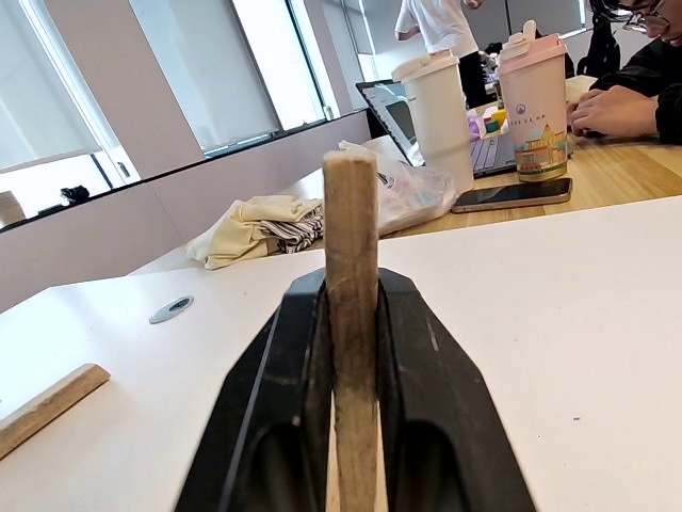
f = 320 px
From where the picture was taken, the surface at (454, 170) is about 530mm away.
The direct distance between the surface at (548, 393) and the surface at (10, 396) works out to 529mm.
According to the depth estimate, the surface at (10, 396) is 360mm from the camera.
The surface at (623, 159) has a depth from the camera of 452mm.
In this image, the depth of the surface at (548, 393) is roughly 167mm.
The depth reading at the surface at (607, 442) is 138mm.
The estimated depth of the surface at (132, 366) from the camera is 334mm.
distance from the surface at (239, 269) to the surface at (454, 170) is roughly 381mm
